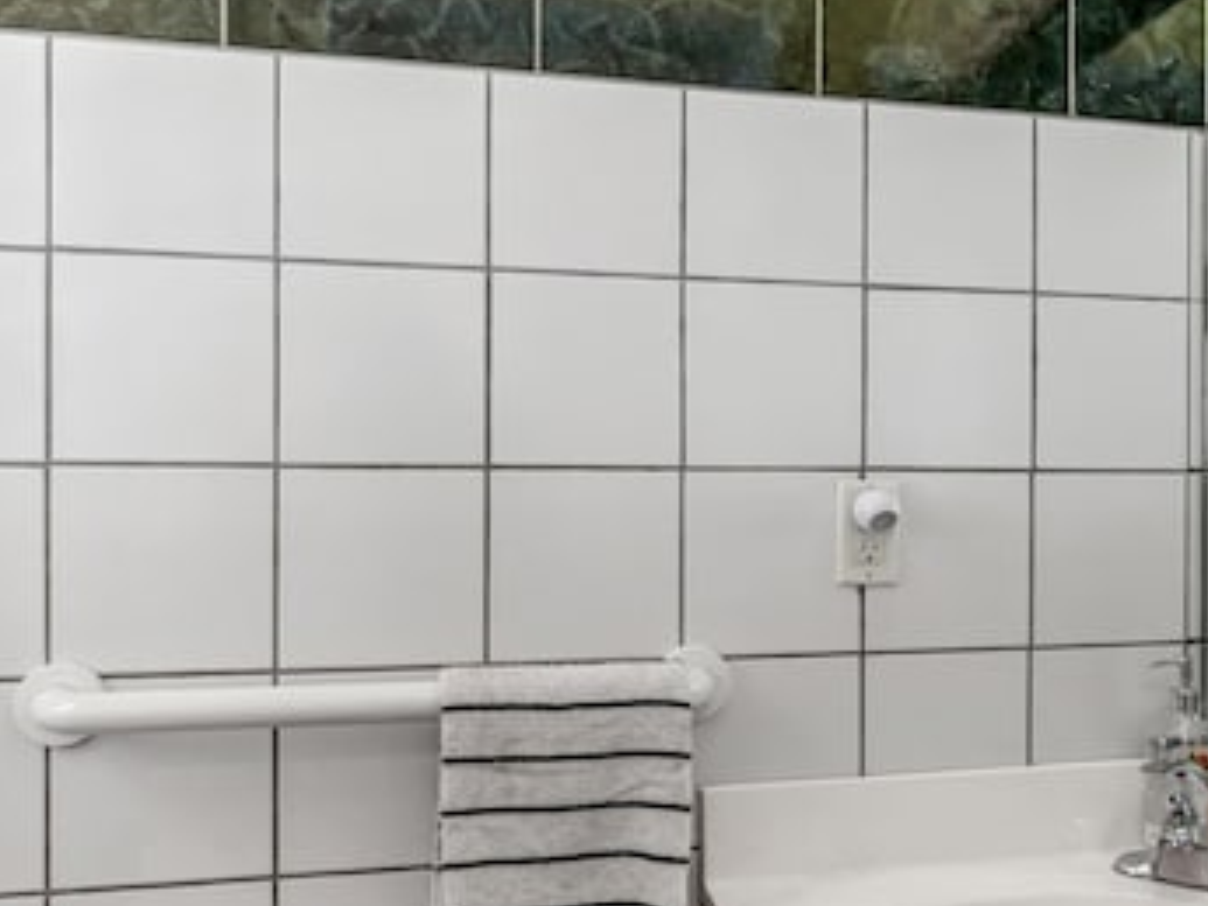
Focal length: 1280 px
From the lens, the chrome towel bar near column 264, row 708 is about 1.14 metres away.
In camera coordinates, point column 733, row 806 has a depth of 1.29 metres.
From the viewpoint of this photo, the white folded towel near column 561, row 820 is 1.18 metres away.
In this image, the depth of point column 47, row 830 is roughly 1.16 metres.
Measured in 3D, the distance from the white folded towel near column 561, row 820 to the chrome towel bar near column 264, row 708 is 0.29 metres.
